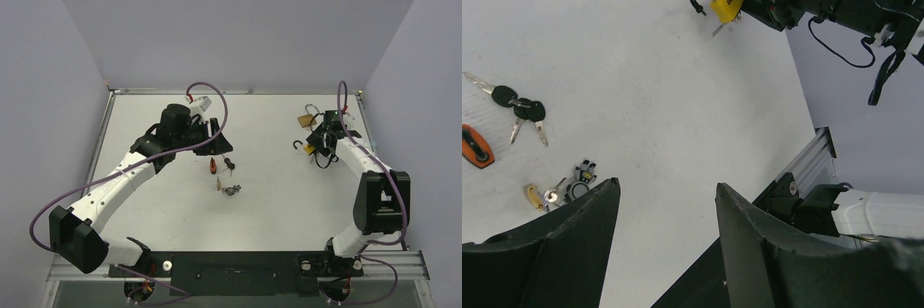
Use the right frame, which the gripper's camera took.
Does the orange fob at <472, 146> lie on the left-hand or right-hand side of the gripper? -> left
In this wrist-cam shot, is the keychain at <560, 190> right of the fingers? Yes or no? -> no
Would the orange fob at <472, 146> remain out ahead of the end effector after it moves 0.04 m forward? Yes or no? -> yes
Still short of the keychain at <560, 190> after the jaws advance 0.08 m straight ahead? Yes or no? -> yes
